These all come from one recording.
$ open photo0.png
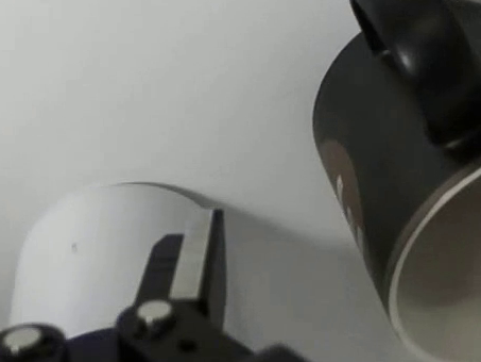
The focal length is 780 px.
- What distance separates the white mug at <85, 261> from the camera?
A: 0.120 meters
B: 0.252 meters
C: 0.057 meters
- B
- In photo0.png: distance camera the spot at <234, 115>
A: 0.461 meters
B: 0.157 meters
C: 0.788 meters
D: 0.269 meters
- D
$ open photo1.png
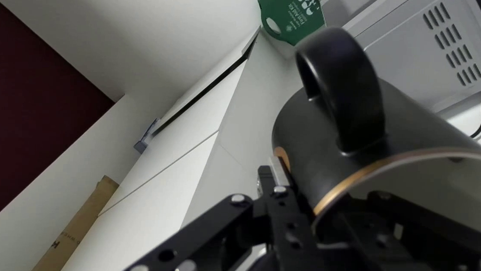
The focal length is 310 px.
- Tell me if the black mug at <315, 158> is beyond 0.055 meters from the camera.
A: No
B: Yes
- B
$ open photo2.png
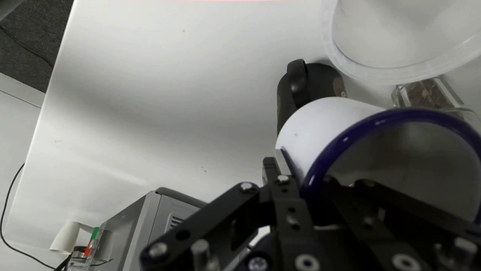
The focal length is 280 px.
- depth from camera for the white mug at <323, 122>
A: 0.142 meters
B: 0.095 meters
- A
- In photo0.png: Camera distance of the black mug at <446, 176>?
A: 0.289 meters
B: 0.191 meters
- B
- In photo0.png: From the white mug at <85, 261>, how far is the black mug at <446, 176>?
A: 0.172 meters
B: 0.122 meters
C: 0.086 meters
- B
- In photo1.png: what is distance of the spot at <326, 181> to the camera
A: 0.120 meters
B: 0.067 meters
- A
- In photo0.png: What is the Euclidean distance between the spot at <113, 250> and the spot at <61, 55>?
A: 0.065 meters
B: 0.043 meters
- A
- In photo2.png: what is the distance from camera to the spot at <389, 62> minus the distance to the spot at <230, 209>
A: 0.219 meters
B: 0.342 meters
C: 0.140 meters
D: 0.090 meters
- A
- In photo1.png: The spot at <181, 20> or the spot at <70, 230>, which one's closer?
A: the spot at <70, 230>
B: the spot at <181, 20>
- A
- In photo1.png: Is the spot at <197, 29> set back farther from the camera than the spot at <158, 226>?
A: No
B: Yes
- B
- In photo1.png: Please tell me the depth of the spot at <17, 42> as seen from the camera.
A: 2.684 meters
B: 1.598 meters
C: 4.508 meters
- B
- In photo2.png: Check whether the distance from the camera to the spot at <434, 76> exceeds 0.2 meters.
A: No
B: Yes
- B
